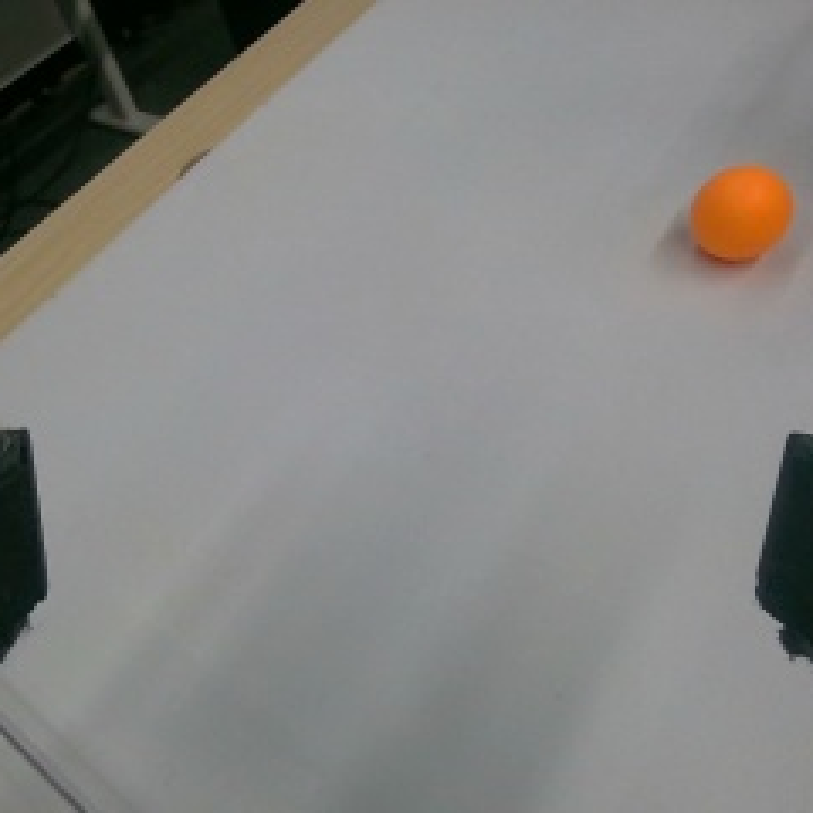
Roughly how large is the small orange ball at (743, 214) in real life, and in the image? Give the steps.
Physical span ≈ 3.8 cm
Edge pixels: (709, 181), (774, 245)
Span in pixels = sqrt((774 - 709)^2 + (245 - 181)^2) = 91 px
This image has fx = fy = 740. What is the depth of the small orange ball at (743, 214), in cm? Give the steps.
Depth = focal length * physical span / span in pixels = 740 * 3.8 / 91 = 30.9 cm
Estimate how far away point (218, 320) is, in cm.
37.8
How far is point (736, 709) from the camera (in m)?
0.223
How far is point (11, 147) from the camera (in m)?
1.882
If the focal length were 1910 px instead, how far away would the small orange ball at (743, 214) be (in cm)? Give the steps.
Depth = focal length * physical span / span in pixels = 1910 * 3.8 / 91 = 79.8 cm
